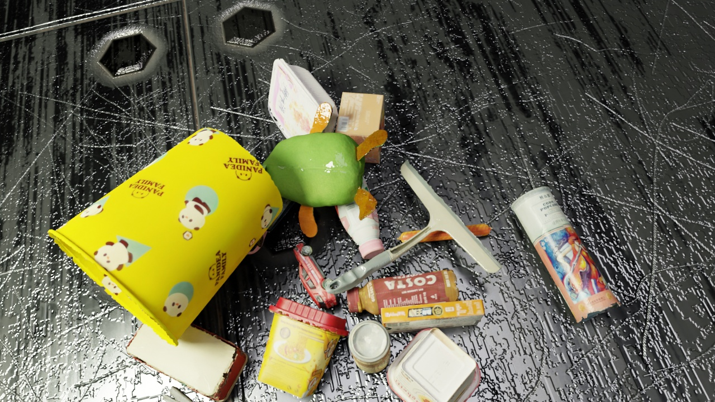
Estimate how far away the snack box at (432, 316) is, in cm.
79.3
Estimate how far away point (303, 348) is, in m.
0.718
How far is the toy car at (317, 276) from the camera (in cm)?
84.9
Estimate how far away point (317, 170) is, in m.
0.804
